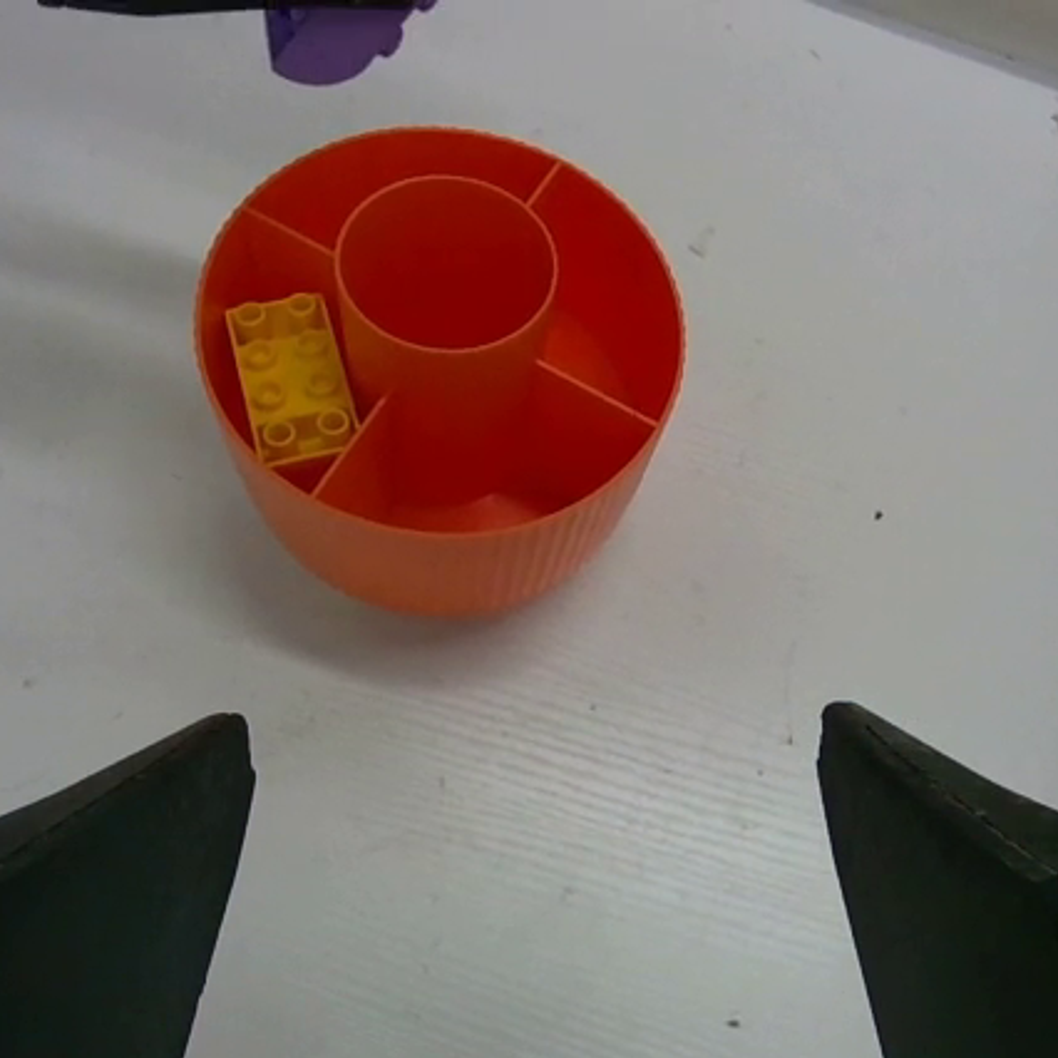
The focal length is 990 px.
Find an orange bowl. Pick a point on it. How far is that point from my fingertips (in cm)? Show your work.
Where the fingertips would meet: pixel (534, 730), depth ≈ 14.9 cm
Orange bowl: pixel (500, 296), depth ≈ 30.7 cm
Forward = object depth - fingertip depth = 30.7 - 14.9 = 15.8 cm
Right of the fingertips ≈ -1.6 cm
Down from the fingertips ≈ -11.5 cm
Straight-line distance = sqrt(forward^2 + right^2 + down^2) = sqrt(15.8^2 + (-1.6)^2 + (-11.5)^2) = 19.6 cm
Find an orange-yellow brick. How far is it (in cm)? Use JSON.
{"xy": [284, 346], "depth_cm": 30.6}
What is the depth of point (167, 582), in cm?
35.2
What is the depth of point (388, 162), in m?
0.323
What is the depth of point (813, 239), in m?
0.449
